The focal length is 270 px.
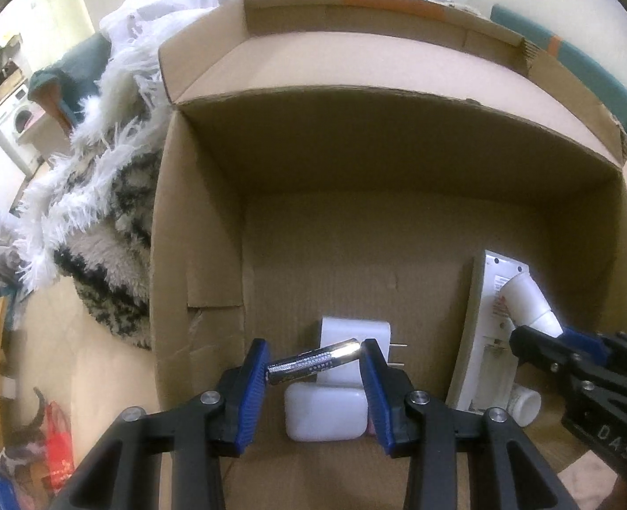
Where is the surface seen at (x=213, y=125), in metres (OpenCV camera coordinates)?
(-0.043, -0.056, 0.102)

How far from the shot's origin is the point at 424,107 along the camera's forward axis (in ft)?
0.306

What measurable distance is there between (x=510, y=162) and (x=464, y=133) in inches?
1.90

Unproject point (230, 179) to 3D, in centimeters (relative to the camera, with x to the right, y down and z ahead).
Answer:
(-5.0, -4.6, 15.6)

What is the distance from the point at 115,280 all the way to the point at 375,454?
8.37 inches

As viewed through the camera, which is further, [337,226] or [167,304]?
[337,226]

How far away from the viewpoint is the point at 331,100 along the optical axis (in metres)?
0.093

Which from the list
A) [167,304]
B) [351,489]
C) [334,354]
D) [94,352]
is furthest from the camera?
[94,352]

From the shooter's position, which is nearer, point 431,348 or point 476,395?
point 476,395

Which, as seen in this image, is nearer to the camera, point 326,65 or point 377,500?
point 326,65

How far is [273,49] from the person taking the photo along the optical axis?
5.18 inches

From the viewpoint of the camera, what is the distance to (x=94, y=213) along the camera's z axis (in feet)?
0.491

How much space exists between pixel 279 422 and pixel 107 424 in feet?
0.535

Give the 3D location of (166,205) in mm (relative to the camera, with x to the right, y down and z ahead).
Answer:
(-53, -19, 88)

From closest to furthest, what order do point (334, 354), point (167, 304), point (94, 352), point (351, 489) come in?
point (167, 304) → point (334, 354) → point (351, 489) → point (94, 352)

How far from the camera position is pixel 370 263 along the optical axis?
18.1 centimetres

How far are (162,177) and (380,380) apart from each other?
10.5 centimetres

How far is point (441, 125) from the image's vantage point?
0.104m

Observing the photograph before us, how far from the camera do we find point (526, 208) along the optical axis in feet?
0.604

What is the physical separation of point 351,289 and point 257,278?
6.3cm

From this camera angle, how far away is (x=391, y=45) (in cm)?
14.0

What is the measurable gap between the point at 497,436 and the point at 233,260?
0.160 metres

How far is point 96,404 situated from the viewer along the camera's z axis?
16.2cm
